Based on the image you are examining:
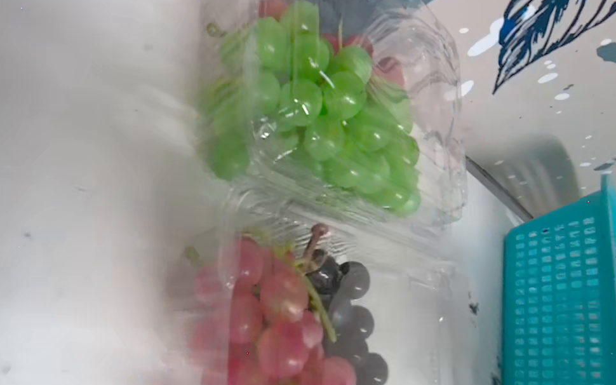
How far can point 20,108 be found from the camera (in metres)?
0.15

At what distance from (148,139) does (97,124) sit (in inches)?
0.94

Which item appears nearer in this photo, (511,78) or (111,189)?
(111,189)

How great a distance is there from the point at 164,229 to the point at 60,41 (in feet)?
0.27

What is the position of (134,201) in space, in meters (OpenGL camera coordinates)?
(-0.076, -0.004, -0.180)

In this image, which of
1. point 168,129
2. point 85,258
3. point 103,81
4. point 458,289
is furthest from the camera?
point 458,289

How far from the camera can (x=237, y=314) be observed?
0.15 meters

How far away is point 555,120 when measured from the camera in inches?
19.95

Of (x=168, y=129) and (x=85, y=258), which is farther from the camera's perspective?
(x=168, y=129)

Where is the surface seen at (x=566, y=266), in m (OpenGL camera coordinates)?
(0.263, -0.075, -0.474)

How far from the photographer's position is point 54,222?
15.2 cm

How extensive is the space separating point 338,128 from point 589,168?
52.4 cm

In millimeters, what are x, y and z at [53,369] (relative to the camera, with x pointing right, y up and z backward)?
(-93, -60, -139)

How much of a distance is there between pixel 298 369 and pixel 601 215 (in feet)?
1.45

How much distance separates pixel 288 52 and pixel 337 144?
41mm

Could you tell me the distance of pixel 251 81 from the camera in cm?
17.8

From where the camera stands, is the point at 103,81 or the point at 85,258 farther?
the point at 103,81

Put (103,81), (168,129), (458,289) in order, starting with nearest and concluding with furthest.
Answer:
1. (103,81)
2. (168,129)
3. (458,289)

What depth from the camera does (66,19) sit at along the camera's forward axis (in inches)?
6.88

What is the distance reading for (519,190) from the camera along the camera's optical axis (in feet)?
2.12

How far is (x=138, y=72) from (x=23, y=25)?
0.05m

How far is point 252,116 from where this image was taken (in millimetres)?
172

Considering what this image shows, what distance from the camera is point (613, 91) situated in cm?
46.5
